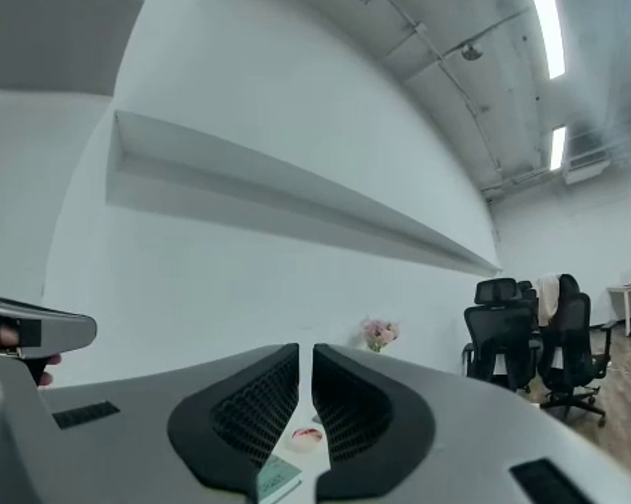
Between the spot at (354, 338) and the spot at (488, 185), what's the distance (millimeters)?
The estimated distance from the spot at (488, 185) to the spot at (354, 338) is 4441 mm.
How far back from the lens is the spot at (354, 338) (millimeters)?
The spot at (354, 338) is at a depth of 772 mm.
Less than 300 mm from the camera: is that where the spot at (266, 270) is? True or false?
false
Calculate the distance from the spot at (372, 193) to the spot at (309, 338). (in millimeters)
Between the spot at (372, 193) and the spot at (309, 338), the distance is 543 mm.
